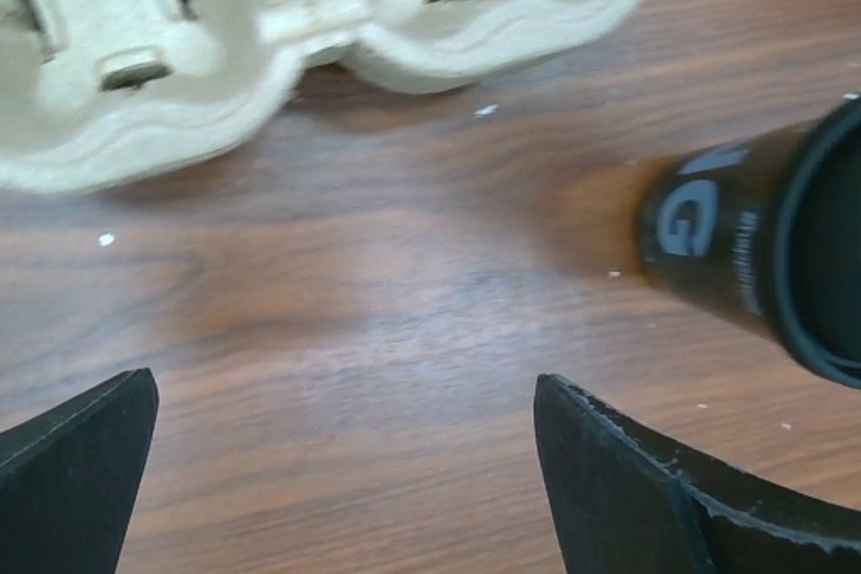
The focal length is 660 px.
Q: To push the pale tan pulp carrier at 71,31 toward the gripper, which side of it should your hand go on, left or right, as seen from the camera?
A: left
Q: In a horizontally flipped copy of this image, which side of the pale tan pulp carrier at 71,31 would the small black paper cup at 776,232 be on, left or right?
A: left
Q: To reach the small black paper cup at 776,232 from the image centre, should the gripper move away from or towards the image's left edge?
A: away from
